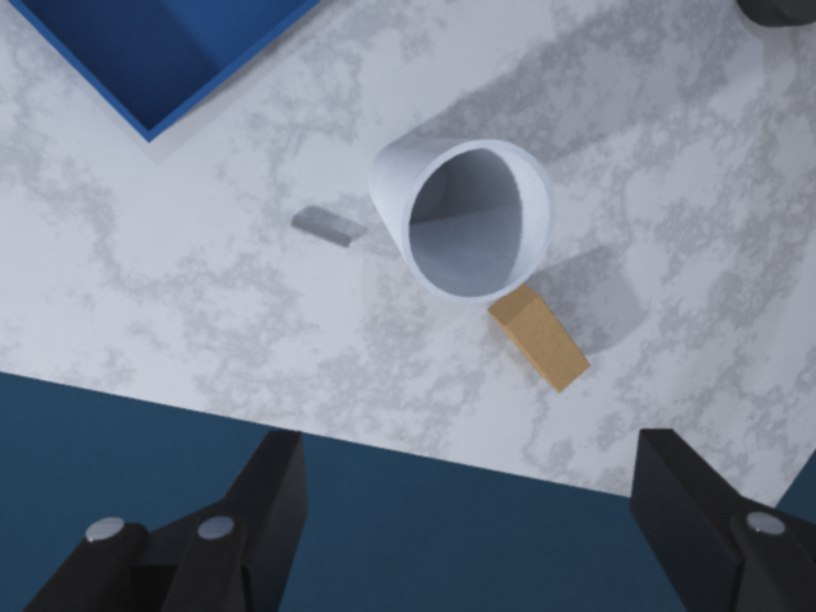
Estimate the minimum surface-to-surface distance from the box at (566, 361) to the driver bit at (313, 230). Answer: 101 mm
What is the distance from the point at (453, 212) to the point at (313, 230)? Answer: 75 mm
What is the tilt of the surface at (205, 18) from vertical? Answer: 90°
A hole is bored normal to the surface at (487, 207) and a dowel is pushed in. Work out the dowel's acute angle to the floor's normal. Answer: 84°
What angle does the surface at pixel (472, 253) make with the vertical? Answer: 6°
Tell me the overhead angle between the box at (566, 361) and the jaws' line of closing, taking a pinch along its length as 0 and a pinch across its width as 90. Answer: 52°
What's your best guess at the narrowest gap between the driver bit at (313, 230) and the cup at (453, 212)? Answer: 21 mm
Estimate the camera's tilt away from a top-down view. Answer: 28°
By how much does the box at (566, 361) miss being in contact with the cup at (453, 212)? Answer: 71 mm
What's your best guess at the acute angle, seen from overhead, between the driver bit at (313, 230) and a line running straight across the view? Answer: 26°
